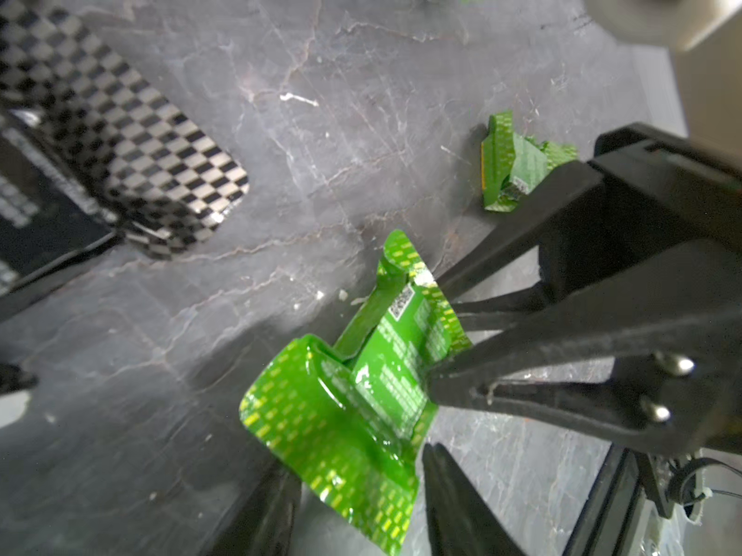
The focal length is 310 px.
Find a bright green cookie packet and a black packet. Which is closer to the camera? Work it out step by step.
Bright green cookie packet: pixel (353, 405), depth ≈ 9.0 cm
Black packet: pixel (63, 159), depth ≈ 6.6 cm
Comparison: 6.6 < 9.0
Closer to the camera: black packet
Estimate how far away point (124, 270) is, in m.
0.080
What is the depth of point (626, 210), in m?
0.100
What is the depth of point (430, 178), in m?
0.153
